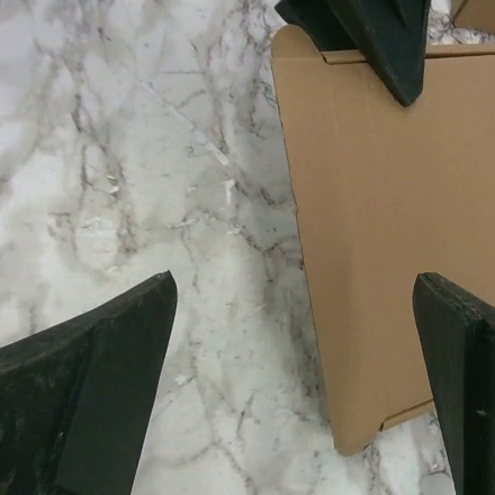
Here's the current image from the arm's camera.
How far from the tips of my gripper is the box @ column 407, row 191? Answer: 110 mm
